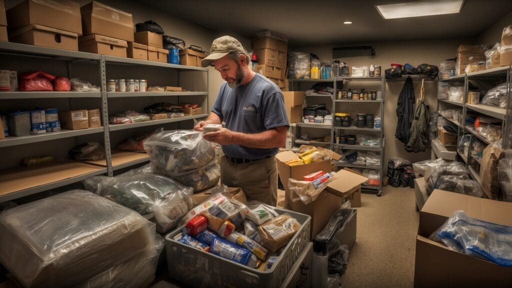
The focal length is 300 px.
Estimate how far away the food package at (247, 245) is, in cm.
115.4
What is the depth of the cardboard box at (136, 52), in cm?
251.0
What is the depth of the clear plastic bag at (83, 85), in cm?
215.8
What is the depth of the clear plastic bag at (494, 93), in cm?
246.9
